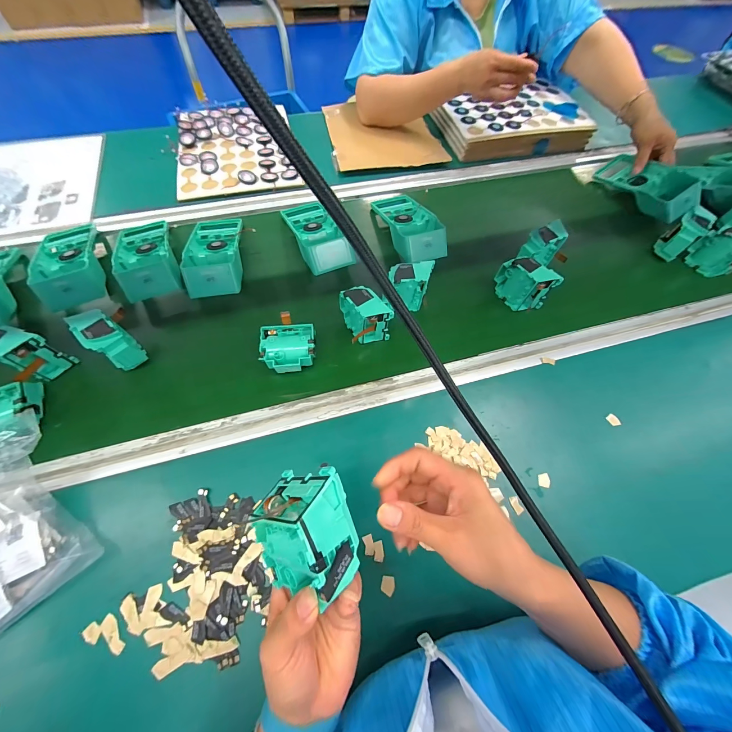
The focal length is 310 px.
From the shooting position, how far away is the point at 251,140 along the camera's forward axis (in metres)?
0.687

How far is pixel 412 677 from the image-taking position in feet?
0.788

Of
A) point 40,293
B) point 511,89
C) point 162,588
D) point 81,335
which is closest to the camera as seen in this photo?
point 162,588

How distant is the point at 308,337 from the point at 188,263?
251 mm

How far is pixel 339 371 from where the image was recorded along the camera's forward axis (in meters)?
0.471

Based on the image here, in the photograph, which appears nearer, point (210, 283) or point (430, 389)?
point (430, 389)

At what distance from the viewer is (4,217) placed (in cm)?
56.7

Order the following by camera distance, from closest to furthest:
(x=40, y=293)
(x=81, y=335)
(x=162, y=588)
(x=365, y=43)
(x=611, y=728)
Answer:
1. (x=611, y=728)
2. (x=162, y=588)
3. (x=81, y=335)
4. (x=40, y=293)
5. (x=365, y=43)

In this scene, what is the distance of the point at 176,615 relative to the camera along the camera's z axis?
324 millimetres

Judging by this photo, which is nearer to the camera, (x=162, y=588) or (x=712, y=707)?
(x=712, y=707)

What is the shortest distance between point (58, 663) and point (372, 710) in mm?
322

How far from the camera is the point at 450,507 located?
0.734 feet

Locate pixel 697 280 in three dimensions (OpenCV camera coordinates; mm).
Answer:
(625, -160, 589)

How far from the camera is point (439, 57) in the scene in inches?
28.65

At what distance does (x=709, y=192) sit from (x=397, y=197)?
2.179 feet

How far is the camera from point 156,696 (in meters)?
0.299

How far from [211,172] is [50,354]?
1.467 feet

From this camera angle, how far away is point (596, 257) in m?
0.724

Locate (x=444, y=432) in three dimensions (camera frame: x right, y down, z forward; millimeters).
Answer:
(106, 89, 420)

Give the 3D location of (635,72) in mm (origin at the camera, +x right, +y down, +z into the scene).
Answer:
(544, -593, 633)

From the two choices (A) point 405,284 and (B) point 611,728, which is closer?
(B) point 611,728

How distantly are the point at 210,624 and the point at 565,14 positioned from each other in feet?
4.093

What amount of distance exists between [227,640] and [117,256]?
21.58 inches
